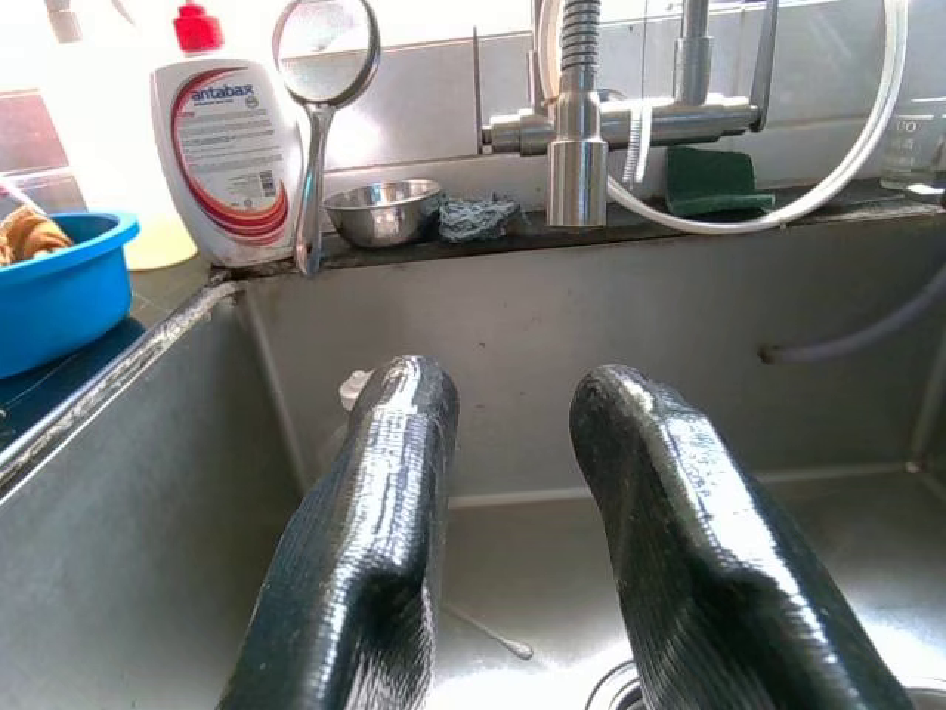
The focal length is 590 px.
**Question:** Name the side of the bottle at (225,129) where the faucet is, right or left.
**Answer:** right

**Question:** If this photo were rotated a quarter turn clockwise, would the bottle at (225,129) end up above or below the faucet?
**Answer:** above

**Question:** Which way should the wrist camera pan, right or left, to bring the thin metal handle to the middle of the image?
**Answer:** left

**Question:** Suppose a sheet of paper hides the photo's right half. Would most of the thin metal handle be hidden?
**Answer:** no

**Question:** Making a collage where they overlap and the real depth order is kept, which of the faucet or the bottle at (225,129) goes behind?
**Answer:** the bottle

